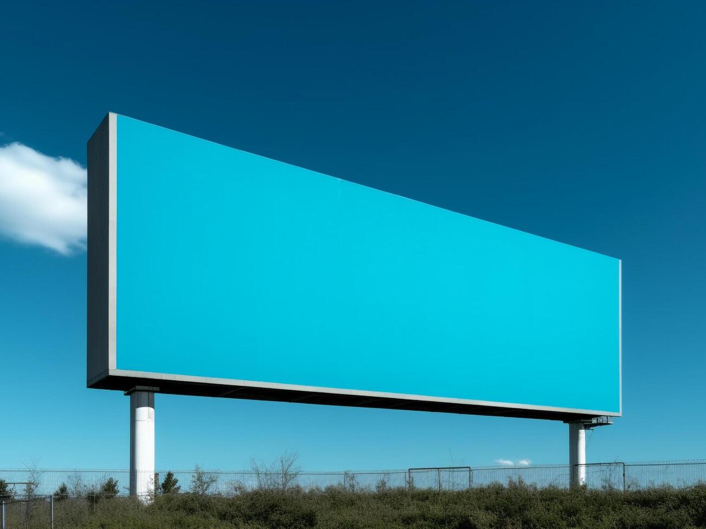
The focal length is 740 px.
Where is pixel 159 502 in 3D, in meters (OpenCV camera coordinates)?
(-6.22, 7.66, 23.90)

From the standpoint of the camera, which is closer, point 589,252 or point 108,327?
point 108,327

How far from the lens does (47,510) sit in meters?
22.9

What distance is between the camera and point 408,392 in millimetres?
29687

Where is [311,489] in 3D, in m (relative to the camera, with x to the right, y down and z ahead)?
(-1.54, 8.38, 27.56)

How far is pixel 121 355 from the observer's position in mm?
23004

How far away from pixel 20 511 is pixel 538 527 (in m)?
15.3

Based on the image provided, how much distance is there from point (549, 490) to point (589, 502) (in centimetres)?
192

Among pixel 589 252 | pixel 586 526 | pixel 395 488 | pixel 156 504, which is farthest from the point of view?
pixel 589 252

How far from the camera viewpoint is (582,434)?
1479 inches

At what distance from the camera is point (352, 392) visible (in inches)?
1105

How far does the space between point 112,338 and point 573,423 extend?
81.1 feet

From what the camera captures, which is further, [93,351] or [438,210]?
[438,210]

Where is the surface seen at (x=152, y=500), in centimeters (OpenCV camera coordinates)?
(-647, 764, 2401)

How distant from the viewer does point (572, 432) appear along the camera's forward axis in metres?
37.9

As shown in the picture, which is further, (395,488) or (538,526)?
(395,488)

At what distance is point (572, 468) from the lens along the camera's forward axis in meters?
34.0

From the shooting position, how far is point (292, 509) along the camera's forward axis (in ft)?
79.7

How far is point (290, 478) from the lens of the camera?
27226 millimetres

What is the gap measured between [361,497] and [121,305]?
10.9m

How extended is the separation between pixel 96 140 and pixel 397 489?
1682cm

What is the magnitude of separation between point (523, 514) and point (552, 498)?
5.64ft

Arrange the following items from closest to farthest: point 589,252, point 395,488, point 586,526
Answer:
1. point 586,526
2. point 395,488
3. point 589,252
